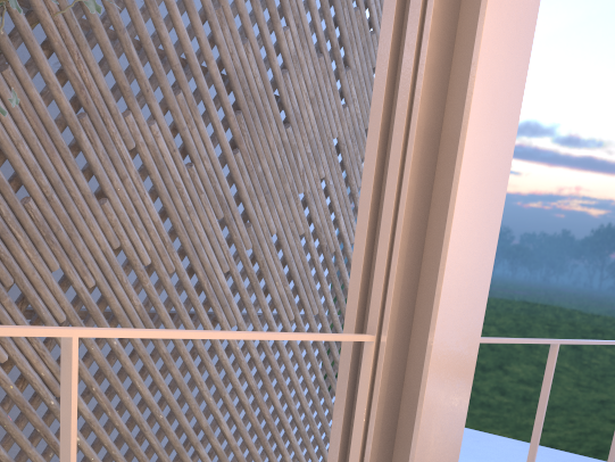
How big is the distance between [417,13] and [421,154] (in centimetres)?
16

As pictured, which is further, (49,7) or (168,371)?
(168,371)

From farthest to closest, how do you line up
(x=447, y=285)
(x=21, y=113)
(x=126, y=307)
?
(x=126, y=307) → (x=21, y=113) → (x=447, y=285)

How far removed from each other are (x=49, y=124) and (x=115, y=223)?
353mm

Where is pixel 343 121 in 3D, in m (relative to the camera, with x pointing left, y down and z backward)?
(-0.15, -0.40, -4.34)

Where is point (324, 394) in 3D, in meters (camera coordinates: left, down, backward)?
(-0.07, 0.69, -4.44)

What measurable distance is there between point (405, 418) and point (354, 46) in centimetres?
301

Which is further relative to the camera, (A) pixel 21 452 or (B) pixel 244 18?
(B) pixel 244 18

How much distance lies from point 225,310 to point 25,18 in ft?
3.93

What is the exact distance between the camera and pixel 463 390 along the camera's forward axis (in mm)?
1502

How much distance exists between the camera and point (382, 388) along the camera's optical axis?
4.79 feet

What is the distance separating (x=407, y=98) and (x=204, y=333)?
49 centimetres

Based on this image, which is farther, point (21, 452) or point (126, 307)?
point (126, 307)

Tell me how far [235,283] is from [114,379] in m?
0.75

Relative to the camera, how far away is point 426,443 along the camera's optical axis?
1.43 meters

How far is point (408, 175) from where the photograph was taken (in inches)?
57.4

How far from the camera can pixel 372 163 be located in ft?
4.90

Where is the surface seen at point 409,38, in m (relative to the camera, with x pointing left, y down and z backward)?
(-0.14, -0.24, -1.47)

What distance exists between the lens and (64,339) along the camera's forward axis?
1.02m

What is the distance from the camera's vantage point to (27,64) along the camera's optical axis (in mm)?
2975

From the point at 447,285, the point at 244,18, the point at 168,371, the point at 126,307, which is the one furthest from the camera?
the point at 244,18

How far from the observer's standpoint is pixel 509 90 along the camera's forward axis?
4.90ft

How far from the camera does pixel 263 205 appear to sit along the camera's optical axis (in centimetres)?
388
